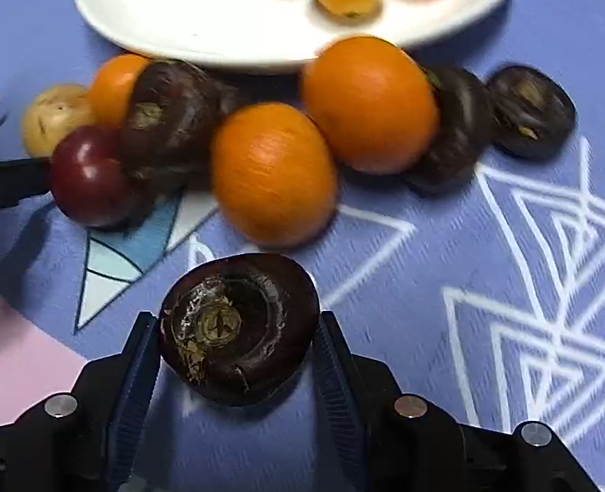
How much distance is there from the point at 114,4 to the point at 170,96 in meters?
0.12

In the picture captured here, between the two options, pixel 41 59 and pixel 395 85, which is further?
pixel 41 59

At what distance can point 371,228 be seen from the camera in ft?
0.51

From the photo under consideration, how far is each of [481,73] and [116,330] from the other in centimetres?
18.6

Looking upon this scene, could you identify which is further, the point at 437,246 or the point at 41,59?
the point at 41,59

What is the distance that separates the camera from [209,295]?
0.375ft

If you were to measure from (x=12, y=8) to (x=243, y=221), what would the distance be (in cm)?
28.6

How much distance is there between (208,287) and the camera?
115 mm

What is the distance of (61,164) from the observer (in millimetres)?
140

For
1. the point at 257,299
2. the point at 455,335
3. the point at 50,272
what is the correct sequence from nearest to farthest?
1. the point at 257,299
2. the point at 455,335
3. the point at 50,272

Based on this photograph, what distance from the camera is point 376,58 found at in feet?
0.38

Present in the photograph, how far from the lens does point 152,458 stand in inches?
5.14

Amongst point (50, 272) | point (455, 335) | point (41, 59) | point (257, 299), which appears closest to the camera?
point (257, 299)

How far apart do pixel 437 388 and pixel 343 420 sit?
5.6cm

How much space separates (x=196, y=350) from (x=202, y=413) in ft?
0.13

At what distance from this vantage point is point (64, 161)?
0.14 meters

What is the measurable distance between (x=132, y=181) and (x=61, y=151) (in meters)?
0.03

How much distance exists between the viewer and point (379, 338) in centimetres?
14.0

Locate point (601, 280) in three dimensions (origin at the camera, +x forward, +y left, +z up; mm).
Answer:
(137, -114, -15)

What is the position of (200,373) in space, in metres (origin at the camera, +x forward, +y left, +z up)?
(0.108, 0.026, -0.033)

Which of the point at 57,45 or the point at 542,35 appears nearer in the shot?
the point at 542,35

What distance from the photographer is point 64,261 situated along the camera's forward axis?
162mm

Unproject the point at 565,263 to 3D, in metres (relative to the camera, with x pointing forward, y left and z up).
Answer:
(0.140, -0.098, -0.008)
